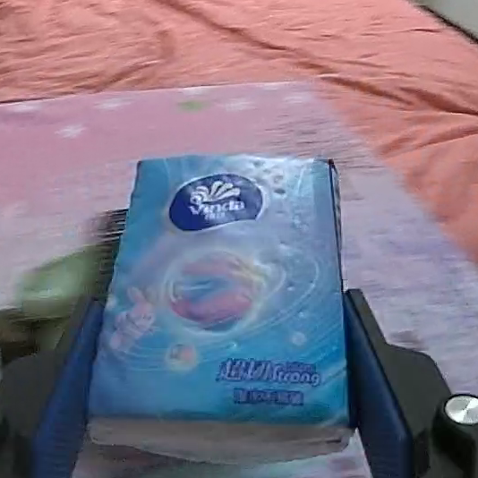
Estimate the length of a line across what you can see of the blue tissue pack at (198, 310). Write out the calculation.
True size ≈ 4.8 cm
Opposite edges: (105, 310), (342, 310)
Apparent size = 342 - 105 = 237 px
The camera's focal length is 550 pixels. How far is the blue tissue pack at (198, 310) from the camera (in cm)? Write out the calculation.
Distance = focal length * true size / apparent size = 550 * 4.8 / 237 = 11.1 cm
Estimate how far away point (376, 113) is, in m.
1.099
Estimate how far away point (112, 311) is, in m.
0.108
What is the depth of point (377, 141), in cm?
99.5
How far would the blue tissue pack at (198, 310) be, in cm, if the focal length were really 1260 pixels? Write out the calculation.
Distance = focal length * true size / apparent size = 1260 * 4.8 / 237 = 25.5 cm
